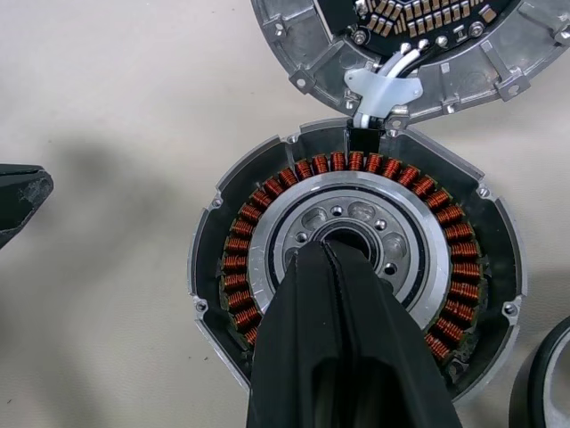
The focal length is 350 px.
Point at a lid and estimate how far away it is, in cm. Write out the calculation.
Location: (477, 51)
Endpoints: (281, 64), (548, 64)
Span in the image = 548 - 281 = 267 px
True span ≈ 7.6 cm
Depth = focal length * true span / span in the image = 350 * 7.6 / 267 = 10.0 cm
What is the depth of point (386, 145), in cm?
11.9
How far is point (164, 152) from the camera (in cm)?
17.0
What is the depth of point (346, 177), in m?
0.116
